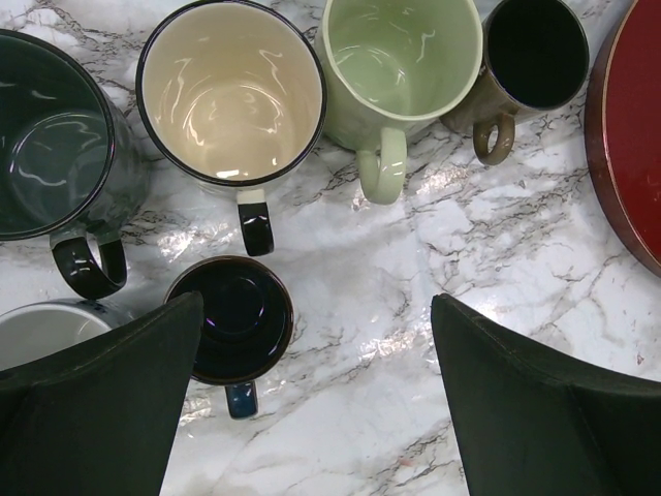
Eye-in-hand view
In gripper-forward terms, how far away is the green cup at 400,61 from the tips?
Roughly 8.2 inches ahead of the tips.
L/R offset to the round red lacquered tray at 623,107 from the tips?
For the round red lacquered tray at 623,107: 9.7 inches to the right.
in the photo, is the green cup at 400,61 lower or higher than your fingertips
In the photo, the green cup at 400,61 appears higher than the fingertips.
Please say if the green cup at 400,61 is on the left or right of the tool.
Pretty sure it's right.
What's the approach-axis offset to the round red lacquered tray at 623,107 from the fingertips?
The round red lacquered tray at 623,107 is 8.8 inches ahead.
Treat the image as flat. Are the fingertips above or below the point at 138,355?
The fingertips appear above the point at 138,355 in the image.
